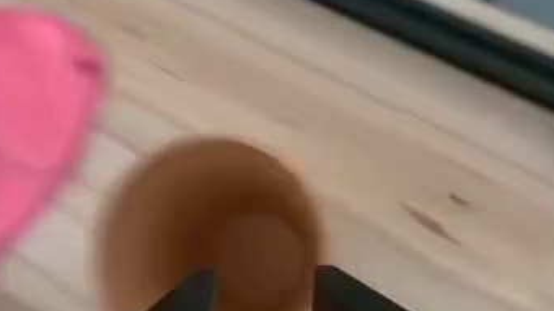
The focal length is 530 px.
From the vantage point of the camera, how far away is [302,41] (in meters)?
0.331

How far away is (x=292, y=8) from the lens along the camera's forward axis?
13.25 inches

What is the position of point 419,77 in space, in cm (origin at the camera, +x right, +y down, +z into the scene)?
(8.1, -4.4, 31.8)

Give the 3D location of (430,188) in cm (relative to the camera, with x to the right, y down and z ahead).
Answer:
(8.5, 1.9, 30.4)

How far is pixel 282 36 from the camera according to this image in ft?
1.094

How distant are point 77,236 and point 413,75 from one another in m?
0.225

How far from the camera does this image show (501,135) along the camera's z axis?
306mm

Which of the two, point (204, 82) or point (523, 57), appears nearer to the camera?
point (523, 57)

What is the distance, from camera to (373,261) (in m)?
0.298

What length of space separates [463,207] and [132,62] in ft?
0.718

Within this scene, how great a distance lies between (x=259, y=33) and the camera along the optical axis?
33.5 cm

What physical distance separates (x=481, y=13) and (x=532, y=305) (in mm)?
163

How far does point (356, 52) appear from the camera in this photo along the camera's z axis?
0.326 metres

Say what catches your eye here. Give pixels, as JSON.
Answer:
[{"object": "orange-brown cup", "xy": [214, 251]}]

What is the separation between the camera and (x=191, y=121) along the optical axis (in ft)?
1.074

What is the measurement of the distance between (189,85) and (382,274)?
0.532 feet
